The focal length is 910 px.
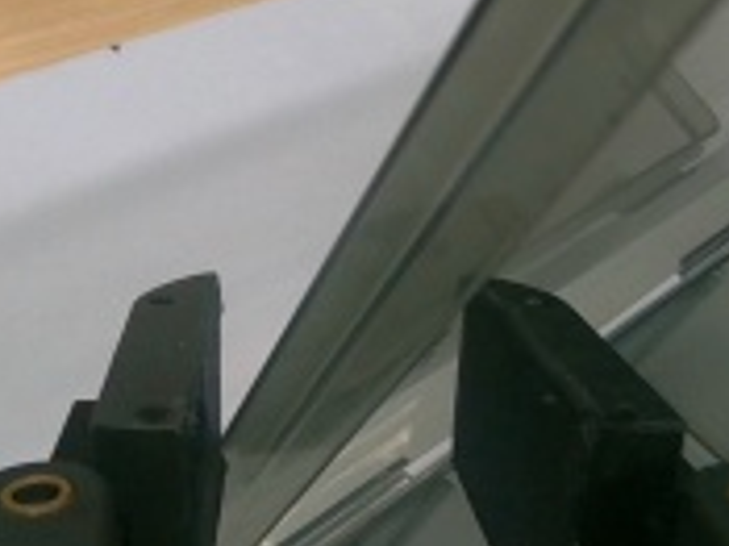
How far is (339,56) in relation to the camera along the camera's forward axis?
314 mm

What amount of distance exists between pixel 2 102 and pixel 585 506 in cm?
22.4

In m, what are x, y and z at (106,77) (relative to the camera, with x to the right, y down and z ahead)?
(-0.079, -0.059, 0.272)

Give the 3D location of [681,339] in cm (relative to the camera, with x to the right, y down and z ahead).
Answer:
(7.8, 1.7, 23.6)

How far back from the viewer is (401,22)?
33.9cm

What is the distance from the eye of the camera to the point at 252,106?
0.928ft

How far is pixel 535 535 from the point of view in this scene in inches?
3.33

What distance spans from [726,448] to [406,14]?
0.191m

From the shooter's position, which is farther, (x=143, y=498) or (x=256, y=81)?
(x=256, y=81)

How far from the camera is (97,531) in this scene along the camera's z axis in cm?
6.4

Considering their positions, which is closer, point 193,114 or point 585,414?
point 585,414

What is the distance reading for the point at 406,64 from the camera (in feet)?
1.054

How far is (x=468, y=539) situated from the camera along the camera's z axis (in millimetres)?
166

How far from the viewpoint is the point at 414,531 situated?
17.6 centimetres

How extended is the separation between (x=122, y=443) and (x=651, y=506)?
4.5cm

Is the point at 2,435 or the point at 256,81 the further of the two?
the point at 256,81

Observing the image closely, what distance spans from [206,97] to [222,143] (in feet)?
0.069

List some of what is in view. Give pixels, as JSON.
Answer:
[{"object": "lid", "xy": [531, 110]}]
